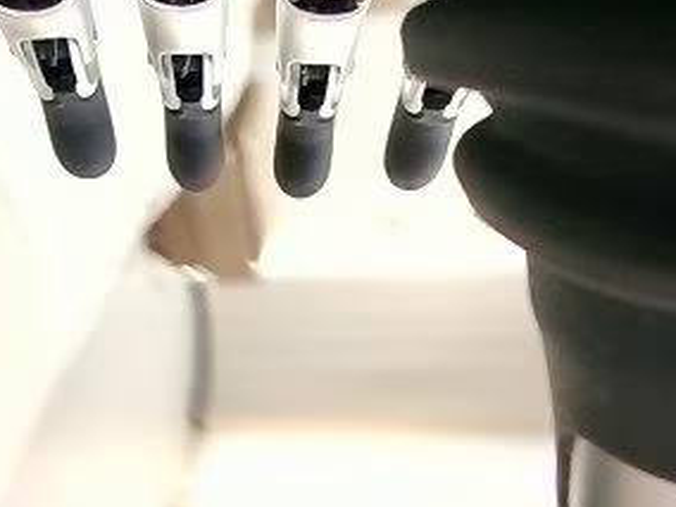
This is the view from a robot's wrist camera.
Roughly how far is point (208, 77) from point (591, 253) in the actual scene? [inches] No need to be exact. about 5 inches
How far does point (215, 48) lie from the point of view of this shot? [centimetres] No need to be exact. about 17 centimetres
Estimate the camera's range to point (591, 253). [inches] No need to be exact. about 3 inches
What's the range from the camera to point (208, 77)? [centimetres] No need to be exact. about 18 centimetres
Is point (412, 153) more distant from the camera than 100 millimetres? yes
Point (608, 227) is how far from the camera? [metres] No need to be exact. about 0.07 metres
